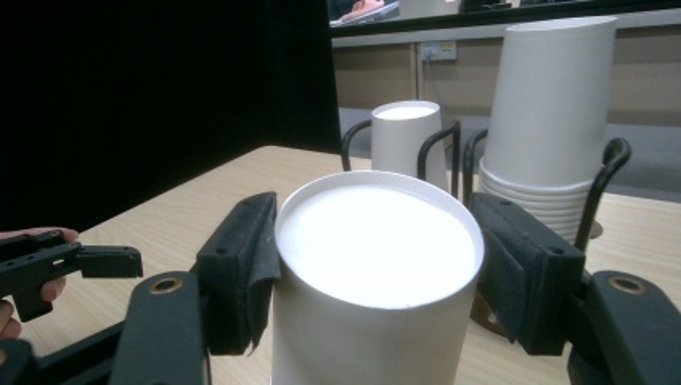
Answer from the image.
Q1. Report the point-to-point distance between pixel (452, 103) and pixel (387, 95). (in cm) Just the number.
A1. 34

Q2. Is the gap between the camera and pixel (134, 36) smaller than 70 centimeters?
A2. no

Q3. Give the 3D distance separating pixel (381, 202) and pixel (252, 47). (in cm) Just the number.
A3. 126

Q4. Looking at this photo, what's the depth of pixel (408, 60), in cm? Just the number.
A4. 170

